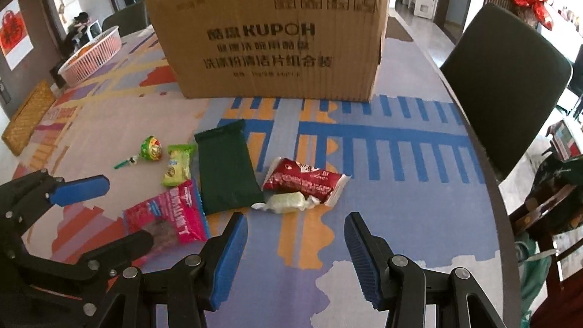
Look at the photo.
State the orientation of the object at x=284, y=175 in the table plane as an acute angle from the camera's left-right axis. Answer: 19°.
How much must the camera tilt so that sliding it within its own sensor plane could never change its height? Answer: 35°.
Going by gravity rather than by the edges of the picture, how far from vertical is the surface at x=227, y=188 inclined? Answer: 87°.
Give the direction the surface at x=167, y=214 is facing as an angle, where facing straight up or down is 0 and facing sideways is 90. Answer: 9°.
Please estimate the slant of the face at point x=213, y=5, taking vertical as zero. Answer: 3°.
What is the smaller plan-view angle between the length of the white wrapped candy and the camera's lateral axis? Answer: 4°.
